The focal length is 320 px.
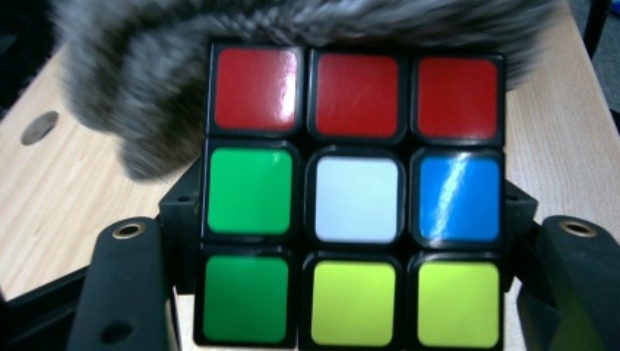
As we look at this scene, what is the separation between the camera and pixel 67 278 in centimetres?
6.5

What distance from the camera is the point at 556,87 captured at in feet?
0.65

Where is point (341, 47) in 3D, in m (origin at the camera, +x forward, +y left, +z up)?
(0.066, -0.007, 0.027)

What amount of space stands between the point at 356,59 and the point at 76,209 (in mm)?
298

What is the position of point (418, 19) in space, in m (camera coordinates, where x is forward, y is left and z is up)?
(0.066, -0.023, 0.032)

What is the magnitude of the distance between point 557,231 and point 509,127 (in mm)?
153

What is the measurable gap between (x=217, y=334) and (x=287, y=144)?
44 mm

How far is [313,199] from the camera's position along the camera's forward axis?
68 millimetres

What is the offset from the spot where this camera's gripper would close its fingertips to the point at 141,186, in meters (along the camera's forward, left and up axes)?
(0.149, 0.150, -0.003)

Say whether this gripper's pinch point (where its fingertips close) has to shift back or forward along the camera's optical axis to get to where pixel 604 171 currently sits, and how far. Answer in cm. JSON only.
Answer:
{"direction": "forward", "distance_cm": 5.3}

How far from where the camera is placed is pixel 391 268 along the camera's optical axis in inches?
2.59

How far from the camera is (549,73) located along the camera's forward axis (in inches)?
8.10

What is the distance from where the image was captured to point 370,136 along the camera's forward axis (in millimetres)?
68

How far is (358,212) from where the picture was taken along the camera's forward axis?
0.07 m

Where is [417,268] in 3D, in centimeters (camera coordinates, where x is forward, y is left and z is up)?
(6.5, -2.3, -1.9)

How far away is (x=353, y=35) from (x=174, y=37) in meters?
0.05

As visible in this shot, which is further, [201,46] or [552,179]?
[552,179]

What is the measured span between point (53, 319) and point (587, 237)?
4.17 inches

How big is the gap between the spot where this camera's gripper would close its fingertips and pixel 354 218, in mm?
45

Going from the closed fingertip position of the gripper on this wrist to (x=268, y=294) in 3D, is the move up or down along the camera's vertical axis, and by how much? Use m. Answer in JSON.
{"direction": "down", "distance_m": 0.019}

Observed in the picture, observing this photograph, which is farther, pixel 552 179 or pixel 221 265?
pixel 552 179

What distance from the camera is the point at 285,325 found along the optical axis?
0.07 meters

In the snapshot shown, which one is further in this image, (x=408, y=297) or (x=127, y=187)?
(x=127, y=187)

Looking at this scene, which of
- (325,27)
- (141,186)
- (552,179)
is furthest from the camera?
(141,186)

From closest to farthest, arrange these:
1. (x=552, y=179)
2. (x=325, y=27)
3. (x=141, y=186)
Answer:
1. (x=325, y=27)
2. (x=552, y=179)
3. (x=141, y=186)

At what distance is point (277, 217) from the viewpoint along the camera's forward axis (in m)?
0.07

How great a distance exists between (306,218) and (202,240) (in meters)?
0.02
